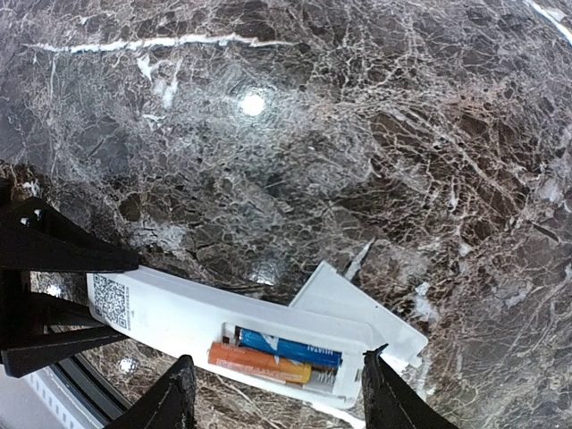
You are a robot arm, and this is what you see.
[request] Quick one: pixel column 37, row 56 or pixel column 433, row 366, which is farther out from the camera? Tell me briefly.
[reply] Pixel column 37, row 56 is further.
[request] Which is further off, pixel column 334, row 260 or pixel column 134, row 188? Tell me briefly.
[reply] The farther one is pixel column 134, row 188.
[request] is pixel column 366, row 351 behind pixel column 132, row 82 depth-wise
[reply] nope
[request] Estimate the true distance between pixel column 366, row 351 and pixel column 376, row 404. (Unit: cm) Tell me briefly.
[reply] Somewhere around 2.8 cm.
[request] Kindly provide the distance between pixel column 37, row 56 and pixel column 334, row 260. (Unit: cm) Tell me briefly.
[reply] Estimated: 29.0 cm.
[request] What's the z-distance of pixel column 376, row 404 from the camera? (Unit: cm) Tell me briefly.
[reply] 7.6 cm or so.
